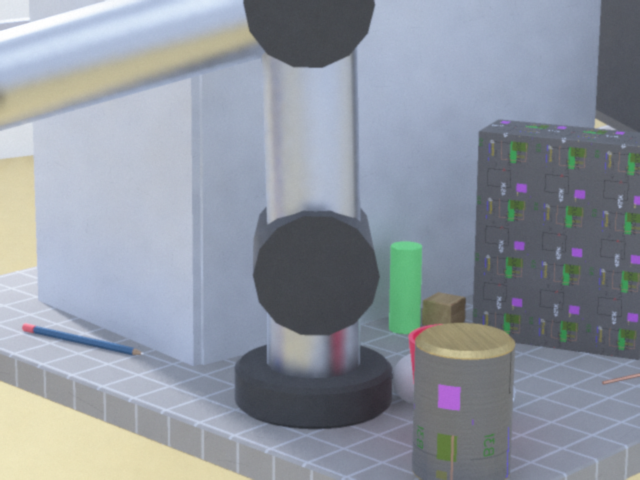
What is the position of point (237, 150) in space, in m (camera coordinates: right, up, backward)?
(-0.072, 0.078, -1.626)

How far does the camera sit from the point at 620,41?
7.124ft

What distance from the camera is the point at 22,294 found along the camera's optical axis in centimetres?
185.0

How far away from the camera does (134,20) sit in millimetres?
1459

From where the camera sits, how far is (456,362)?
1.353 m

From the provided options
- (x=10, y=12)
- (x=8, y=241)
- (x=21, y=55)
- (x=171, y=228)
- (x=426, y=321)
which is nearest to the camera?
(x=21, y=55)

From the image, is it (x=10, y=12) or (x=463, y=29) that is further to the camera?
(x=10, y=12)

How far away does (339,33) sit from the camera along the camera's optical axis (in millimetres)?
1427

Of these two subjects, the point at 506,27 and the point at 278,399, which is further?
the point at 506,27

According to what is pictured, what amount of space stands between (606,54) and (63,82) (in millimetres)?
923

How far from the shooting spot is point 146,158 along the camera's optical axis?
1650 mm

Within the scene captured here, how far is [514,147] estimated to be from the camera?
1673mm

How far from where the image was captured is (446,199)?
1.811 metres

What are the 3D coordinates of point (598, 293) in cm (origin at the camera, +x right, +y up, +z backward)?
(24.9, -4.8, -167.5)

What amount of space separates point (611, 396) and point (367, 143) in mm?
332

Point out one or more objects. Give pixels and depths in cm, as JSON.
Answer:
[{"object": "cylinder", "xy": [405, 287], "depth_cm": 172.8}, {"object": "pencil", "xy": [81, 340], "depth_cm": 170.0}]

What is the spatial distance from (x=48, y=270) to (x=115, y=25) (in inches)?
16.17

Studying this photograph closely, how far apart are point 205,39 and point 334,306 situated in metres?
0.233
